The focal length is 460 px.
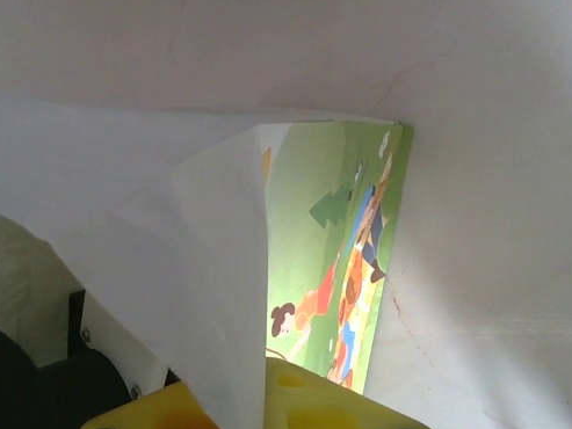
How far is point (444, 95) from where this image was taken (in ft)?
0.886

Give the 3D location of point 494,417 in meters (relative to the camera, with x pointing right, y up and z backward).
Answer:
(0.132, -0.129, -0.296)

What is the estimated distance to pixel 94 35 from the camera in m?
0.361

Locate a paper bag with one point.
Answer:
(171, 231)

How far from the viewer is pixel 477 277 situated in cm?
28.3

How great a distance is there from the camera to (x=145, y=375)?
0.522ft

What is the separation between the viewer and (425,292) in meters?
0.297

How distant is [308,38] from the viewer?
294 millimetres

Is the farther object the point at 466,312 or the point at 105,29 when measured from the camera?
the point at 105,29

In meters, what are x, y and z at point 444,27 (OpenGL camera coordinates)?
(0.089, 0.105, -0.263)

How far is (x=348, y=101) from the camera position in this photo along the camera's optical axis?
0.292m

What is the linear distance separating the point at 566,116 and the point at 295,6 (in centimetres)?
16.9

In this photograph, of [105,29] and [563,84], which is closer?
[563,84]

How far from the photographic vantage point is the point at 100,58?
364 millimetres

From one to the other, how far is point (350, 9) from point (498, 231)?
158 millimetres

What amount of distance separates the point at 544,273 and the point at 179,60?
0.278m

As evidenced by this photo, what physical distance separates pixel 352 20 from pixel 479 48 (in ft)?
0.246

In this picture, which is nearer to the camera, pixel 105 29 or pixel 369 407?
pixel 369 407
